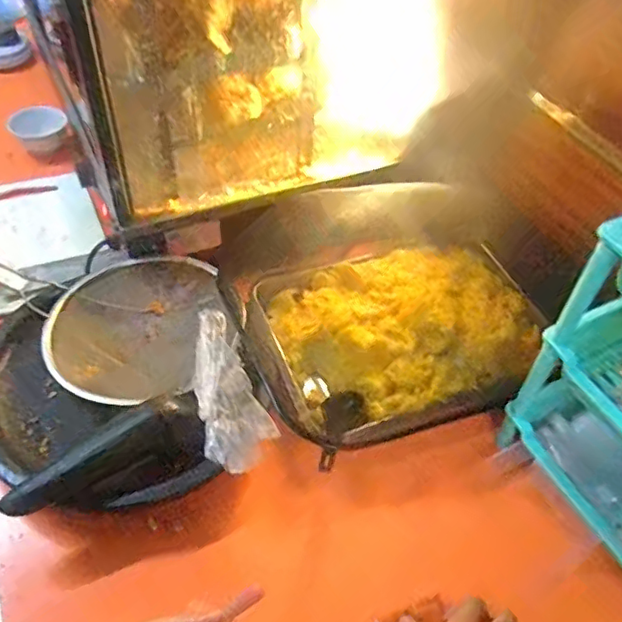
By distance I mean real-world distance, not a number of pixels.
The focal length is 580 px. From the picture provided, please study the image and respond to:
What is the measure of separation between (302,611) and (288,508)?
101 mm

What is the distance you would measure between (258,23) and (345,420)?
0.472 meters

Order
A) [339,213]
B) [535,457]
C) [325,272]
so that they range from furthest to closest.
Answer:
[325,272] > [339,213] > [535,457]

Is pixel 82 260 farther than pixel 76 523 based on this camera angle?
Yes

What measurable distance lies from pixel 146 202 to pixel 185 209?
54 millimetres

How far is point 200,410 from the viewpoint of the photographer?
60.9cm

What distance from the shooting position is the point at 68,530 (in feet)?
1.995

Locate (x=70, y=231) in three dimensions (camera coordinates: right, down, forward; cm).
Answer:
(-42.6, -14.0, 103.1)

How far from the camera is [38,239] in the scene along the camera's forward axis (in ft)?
3.341

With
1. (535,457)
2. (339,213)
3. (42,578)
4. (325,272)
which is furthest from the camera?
(325,272)

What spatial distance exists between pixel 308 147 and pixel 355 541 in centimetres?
54.0

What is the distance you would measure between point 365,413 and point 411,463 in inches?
3.58

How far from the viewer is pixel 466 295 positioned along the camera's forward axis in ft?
2.659

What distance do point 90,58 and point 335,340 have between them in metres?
0.432

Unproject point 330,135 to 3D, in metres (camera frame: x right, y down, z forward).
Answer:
(0.031, -0.281, 0.942)

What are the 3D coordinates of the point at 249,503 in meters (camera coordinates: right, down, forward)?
(-0.065, 0.204, 0.615)

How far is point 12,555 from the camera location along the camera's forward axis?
594 millimetres

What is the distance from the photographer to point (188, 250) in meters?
0.820

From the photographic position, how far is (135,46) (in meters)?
0.625

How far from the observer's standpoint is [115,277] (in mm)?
785

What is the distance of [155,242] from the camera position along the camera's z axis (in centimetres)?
80.0

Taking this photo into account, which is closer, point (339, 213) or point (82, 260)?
point (339, 213)
